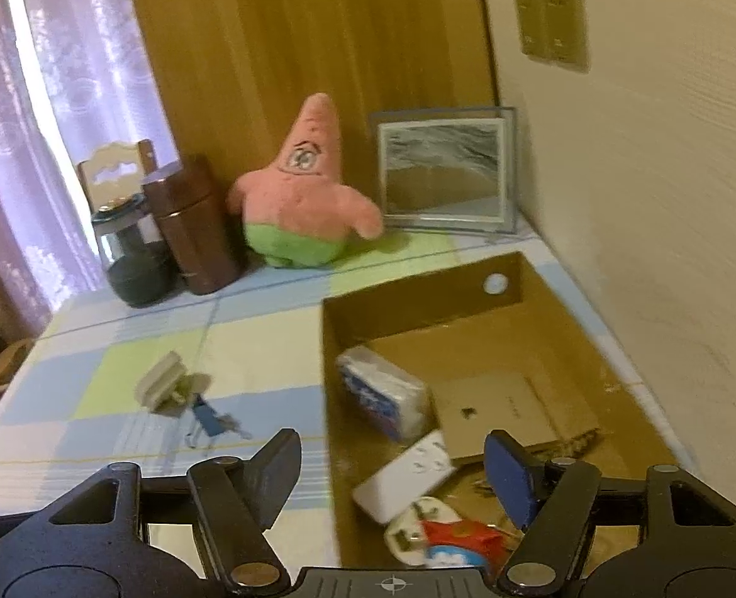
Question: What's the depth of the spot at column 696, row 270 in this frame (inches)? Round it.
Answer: ~11 inches.

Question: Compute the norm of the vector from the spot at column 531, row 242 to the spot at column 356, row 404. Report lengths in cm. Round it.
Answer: ~35 centimeters.

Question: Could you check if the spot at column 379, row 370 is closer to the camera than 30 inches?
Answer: Yes.

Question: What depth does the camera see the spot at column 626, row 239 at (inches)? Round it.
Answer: ~15 inches.

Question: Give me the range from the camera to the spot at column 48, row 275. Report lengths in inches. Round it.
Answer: ~65 inches.

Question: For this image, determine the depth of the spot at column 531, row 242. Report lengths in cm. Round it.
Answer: ~60 centimeters.

